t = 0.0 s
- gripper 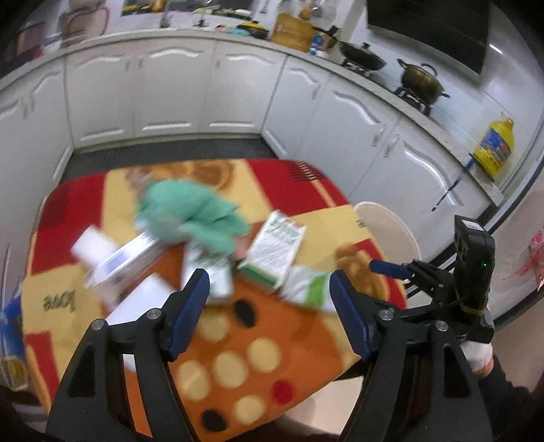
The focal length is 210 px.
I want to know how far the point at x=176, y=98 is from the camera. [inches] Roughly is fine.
40 inches.

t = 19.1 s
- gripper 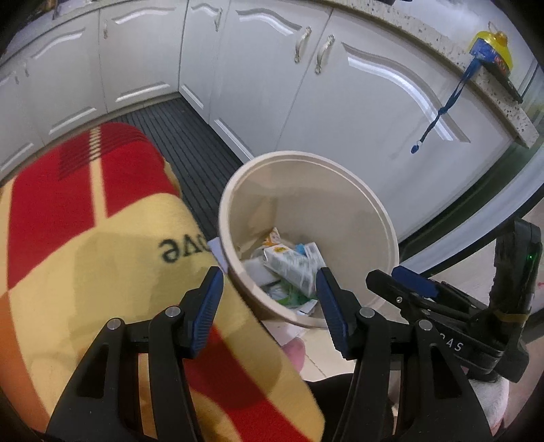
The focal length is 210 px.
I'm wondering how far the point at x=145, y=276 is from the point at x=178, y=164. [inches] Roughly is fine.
32 inches.

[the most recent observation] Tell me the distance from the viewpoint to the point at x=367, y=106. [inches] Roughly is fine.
14 inches.

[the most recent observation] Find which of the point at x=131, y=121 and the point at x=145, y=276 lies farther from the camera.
The point at x=131, y=121.

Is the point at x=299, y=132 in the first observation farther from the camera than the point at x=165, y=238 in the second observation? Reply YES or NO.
YES.

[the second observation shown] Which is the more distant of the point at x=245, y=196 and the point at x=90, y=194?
The point at x=245, y=196.

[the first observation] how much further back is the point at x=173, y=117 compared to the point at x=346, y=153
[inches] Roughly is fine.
10 inches.

